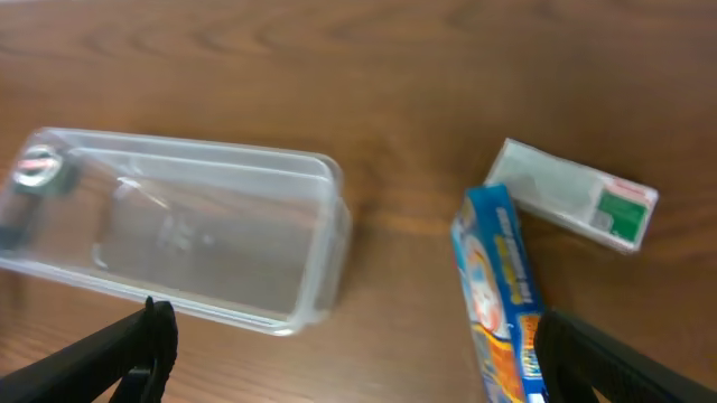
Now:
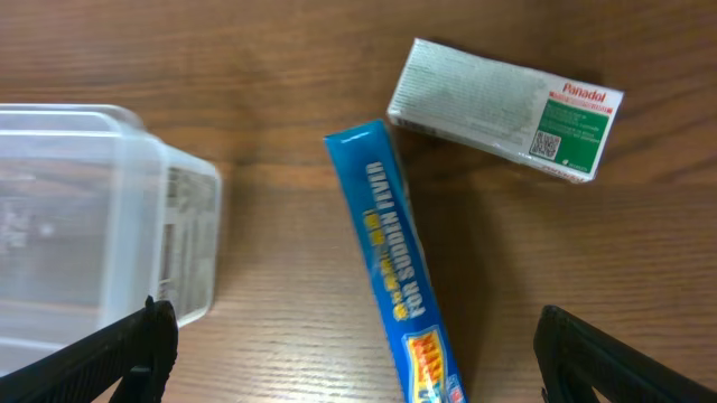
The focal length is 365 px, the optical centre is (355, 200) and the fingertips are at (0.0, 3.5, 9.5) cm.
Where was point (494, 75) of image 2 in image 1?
[565, 169]
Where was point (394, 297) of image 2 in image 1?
[513, 289]
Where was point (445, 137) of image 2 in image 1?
[525, 207]
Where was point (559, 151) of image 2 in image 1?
[611, 225]
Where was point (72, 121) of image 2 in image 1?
[290, 163]
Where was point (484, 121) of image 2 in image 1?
[556, 198]
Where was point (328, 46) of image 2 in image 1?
[439, 136]
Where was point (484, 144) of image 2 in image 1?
[555, 214]
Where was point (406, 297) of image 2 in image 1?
[521, 289]
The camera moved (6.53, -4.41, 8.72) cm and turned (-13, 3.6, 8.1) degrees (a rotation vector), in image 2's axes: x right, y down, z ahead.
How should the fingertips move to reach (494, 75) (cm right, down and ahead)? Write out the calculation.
Same point in image 1: (565, 169)
Lens distortion: small
Corrected for the turn = (565, 169) rotated by (13, -3.6, -8.1) degrees = (534, 56)
Shift in x = 534 − 494 = 40 px
Pixels from centre = 534 − 355 = 179 px
Depth = (focal length × move right − pixels from centre × move ahead) / shift = (365 × 6.53 − 179 × 8.72) / 40 = (2383.45 − 1560.88) / 40 = 822.57 / 40 = 20.6 cm
Right of the camera = (x − centre x) × depth / focal length = (494 − 355) × 20.6 / 365 = 7.8 cm
Down from the camera = (y − centre y) × depth / focal length = (75 − 200) × 20.6 / 365 = -7.1 cm
Offset = (right, down, depth) − fingertips = (7.8, -7.1, 20.6) − (0.0, 3.5, 9.5) = (7.8, -10.6, 11.1) cm
Is that point where the fingertips would close? no
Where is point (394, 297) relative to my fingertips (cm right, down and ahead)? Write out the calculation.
Same point in image 1: (513, 289)
Lens distortion: small
Corrected for the turn = (513, 289) rotated by (13, -3.6, -8.1) degrees = (488, 183)
Shift in y = 183 − 297 = -114 px
Pixels from centre = 183 − 200 = -17 px
Depth = (focal length × move down − pixels from centre × move ahead) / shift = (365 × (-4.41) − (-17) × 8.72) / (-114) = (-1609.65 − (-148.24)) / (-114) = -1461.41 / (-114) = 12.8 cm
Right of the camera = (x − centre x) × depth / focal length = (394 − 355) × 12.8 / 365 = 1.4 cm
Down from the camera = (y − centre y) × depth / focal length = (297 − 200) × 12.8 / 365 = 3.4 cm
Offset = (right, down, depth) − fingertips = (1.4, 3.4, 12.8) − (0.0, 3.5, 9.5) = (1.4, -0.1, 3.3) cm
Is that point where the fingertips would close? no
